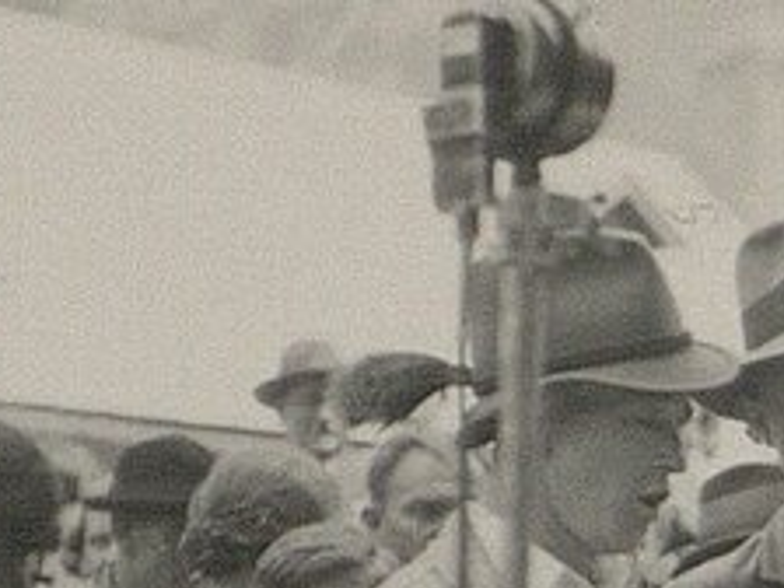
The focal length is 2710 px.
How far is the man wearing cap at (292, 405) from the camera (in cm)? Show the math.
Opposite edges: (319, 338), (319, 458)
True size: about 15.6 cm
Apparent size = 458 - 338 = 120 px
Depth = focal length * true size / apparent size = 2710 * 15.6 / 120 = 352.3 cm
